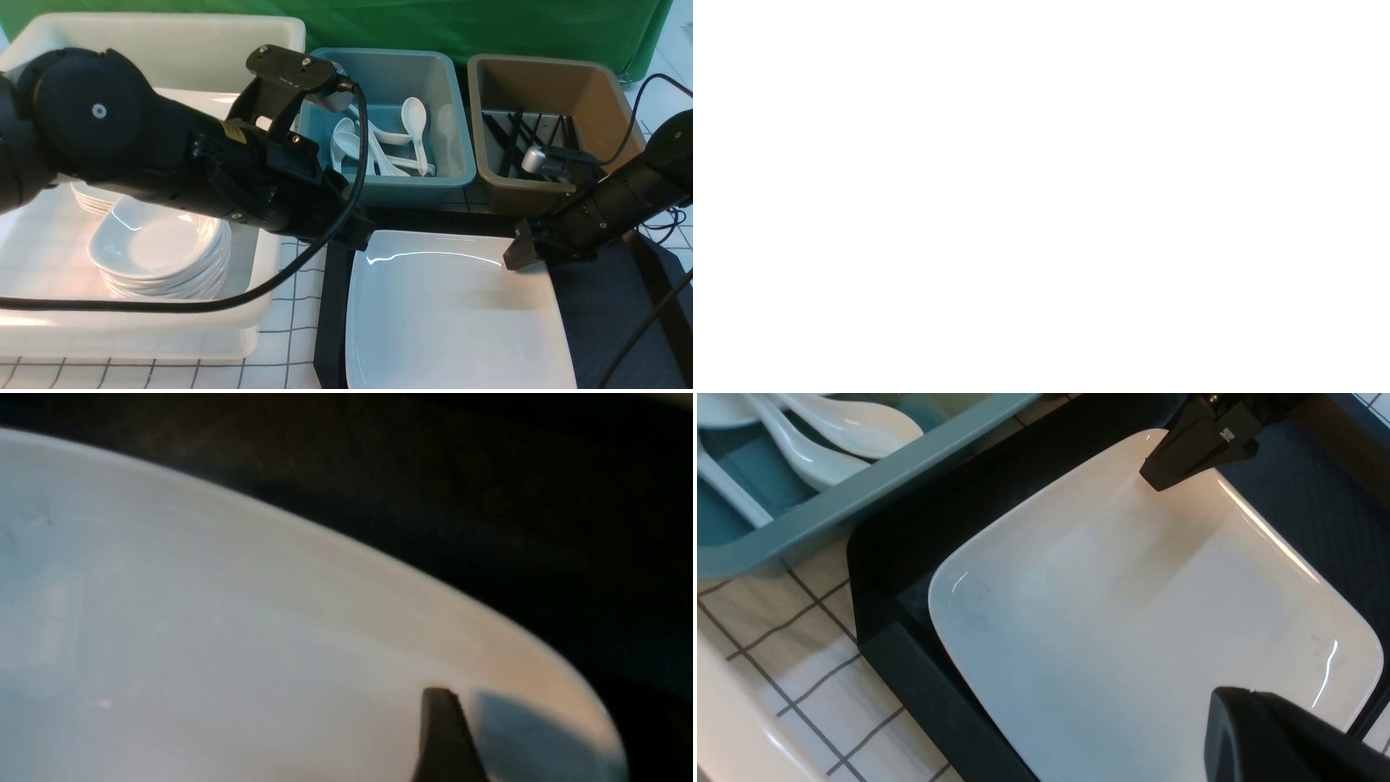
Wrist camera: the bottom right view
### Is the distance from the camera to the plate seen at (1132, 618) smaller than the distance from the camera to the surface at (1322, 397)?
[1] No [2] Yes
2

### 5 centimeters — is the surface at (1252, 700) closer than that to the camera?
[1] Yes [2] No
2

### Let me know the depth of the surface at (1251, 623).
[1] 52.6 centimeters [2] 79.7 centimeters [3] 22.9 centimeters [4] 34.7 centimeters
4

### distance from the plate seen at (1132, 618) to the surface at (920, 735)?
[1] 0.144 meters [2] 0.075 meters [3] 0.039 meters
1

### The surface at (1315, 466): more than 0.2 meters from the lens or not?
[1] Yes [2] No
1

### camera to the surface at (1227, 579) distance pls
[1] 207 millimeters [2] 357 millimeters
2

